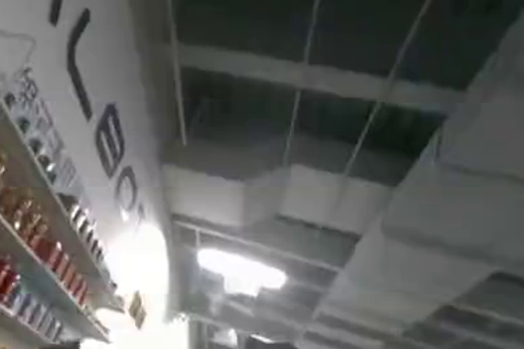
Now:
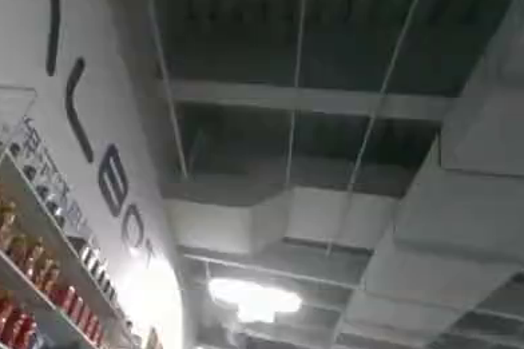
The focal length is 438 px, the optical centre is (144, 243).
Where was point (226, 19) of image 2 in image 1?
out of view
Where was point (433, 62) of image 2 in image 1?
[446, 51]
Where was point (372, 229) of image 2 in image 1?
[363, 215]
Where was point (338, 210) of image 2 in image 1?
[333, 193]
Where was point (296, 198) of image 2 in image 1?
[292, 177]
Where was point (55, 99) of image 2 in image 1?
[56, 51]
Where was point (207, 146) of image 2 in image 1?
[210, 115]
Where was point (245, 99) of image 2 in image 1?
[252, 70]
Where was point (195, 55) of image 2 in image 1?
[206, 19]
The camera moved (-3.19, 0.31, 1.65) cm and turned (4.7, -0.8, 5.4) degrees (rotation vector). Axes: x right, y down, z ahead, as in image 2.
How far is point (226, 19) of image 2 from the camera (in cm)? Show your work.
Same point in image 1: out of view, so can't triangulate
Estimated depth ≈ 367.3 cm
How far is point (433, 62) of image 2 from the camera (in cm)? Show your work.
Same point in image 1: (446, 51)
Lens distortion: small
Corrected for the turn = (446, 51) rotated by (-4.7, 0.8, -5.4) degrees = (427, 64)
Parallax in x = 427 − 433 = -6 px, too small to triangulate
Estimated depth ≈ 317.6 cm
